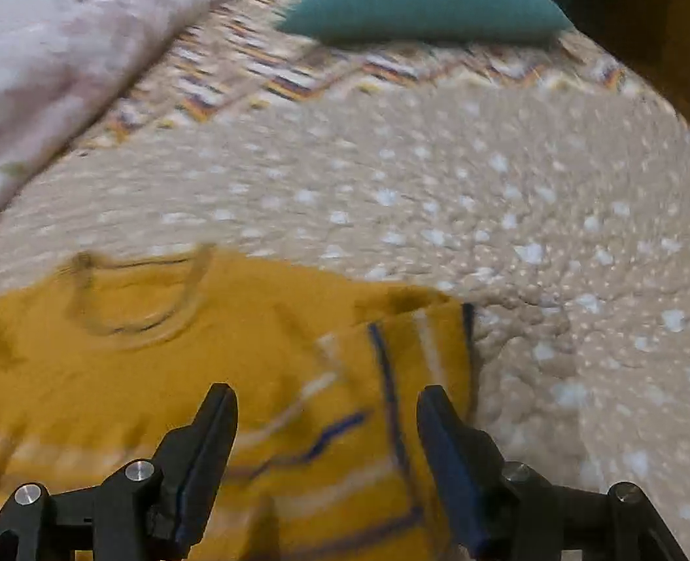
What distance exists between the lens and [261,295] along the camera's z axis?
0.222 m

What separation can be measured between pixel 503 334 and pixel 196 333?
0.171 meters

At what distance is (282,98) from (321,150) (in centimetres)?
15.0

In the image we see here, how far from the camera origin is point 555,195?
0.883ft

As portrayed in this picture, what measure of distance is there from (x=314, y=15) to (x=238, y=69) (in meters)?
0.148

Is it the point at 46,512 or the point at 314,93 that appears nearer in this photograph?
the point at 46,512

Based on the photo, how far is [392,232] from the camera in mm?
264

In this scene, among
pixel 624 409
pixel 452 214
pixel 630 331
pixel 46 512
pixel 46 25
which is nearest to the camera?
pixel 46 512

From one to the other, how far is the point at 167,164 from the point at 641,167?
46.1 cm

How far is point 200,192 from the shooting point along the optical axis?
0.330 m

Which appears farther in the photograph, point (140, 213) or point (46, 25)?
point (46, 25)

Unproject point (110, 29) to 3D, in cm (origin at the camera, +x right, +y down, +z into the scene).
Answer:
(-42.7, -47.0, 54.3)

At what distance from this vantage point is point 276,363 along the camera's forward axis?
0.625 ft

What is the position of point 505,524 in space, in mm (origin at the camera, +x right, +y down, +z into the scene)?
(32, 47, 63)

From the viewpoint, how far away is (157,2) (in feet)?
2.236

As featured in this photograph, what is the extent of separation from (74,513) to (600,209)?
331 millimetres

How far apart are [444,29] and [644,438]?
0.520 metres

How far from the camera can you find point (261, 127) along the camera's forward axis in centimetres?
38.8

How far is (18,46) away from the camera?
38.6 cm

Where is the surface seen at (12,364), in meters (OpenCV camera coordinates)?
(-0.247, 0.062, 0.220)

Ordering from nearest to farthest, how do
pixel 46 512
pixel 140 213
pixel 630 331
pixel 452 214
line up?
pixel 46 512 → pixel 630 331 → pixel 452 214 → pixel 140 213

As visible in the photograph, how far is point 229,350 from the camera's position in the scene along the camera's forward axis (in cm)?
20.5

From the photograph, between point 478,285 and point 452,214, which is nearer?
point 478,285
